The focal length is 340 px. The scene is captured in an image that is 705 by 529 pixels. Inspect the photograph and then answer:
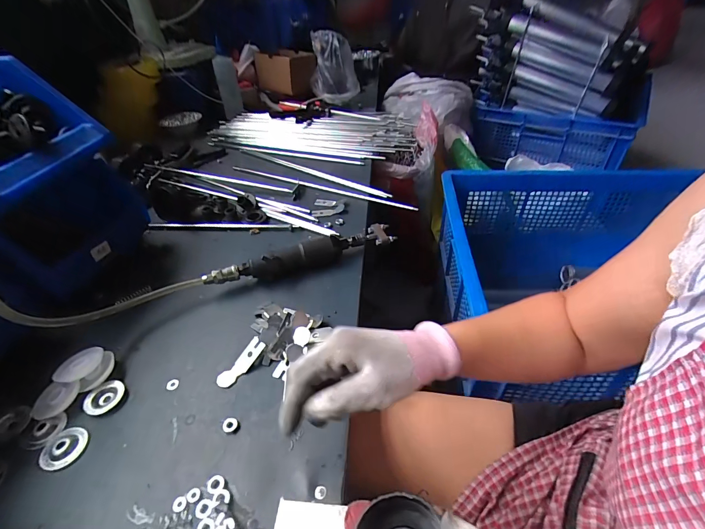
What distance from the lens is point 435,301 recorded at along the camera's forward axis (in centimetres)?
113.5

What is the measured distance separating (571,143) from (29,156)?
137.4 centimetres

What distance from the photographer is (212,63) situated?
3.548 feet

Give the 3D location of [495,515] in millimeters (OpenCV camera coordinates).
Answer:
(148, 261, 354)

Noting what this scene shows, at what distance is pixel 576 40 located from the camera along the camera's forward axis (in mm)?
1068

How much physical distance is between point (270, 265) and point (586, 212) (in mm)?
843

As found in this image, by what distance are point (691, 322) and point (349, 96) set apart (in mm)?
1132

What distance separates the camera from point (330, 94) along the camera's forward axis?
1.161 m

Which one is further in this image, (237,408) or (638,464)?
(237,408)

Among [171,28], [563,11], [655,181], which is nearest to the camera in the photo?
[655,181]

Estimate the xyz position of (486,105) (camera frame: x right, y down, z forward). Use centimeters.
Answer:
(48.3, -57.4, 122.6)

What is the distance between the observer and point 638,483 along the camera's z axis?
8.73 inches

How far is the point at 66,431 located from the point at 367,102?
1251 mm

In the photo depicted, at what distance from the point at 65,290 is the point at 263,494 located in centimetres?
37.7

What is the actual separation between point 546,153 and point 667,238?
111.2 cm

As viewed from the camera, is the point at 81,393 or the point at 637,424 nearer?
the point at 637,424

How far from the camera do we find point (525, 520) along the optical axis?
1.120 feet

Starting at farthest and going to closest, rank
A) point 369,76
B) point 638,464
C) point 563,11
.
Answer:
point 369,76
point 563,11
point 638,464

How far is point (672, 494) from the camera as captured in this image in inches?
7.63

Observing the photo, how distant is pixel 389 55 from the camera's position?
63.31 inches

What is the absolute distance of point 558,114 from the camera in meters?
1.141

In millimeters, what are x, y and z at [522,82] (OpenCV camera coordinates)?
(573, -610, 1143)

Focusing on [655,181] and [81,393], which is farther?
[655,181]
